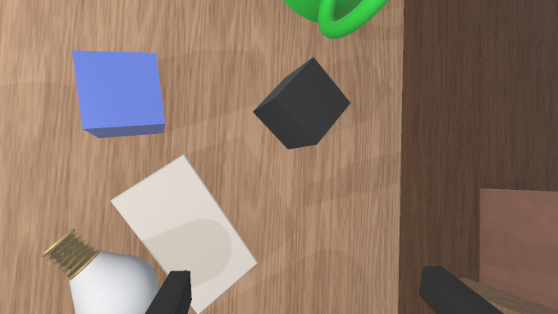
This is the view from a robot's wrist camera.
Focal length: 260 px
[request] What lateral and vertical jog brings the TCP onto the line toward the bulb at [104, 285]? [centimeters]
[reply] 8.9 left, 0.4 down
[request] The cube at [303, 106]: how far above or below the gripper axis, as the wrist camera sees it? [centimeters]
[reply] 7.4 up
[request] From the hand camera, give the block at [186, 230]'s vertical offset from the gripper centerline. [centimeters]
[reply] 0.9 up
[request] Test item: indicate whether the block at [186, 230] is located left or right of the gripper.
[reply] left
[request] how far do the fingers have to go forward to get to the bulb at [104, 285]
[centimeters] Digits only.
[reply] 0.6
